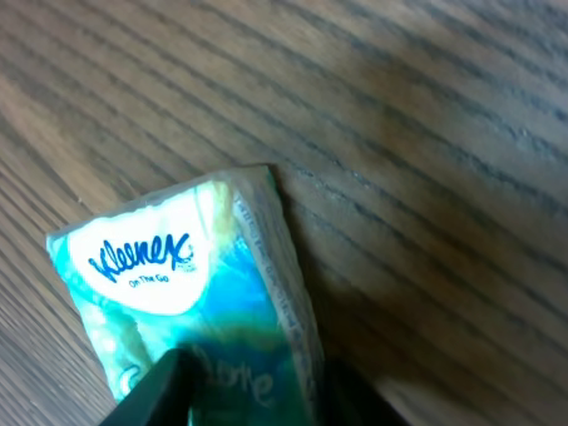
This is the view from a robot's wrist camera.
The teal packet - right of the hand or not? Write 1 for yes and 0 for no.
0
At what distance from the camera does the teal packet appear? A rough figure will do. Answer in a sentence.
From the look of it, the teal packet is 3in from the camera.
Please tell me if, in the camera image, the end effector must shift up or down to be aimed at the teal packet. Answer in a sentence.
Seen from the hand camera, aiming at the teal packet calls for a shift up.
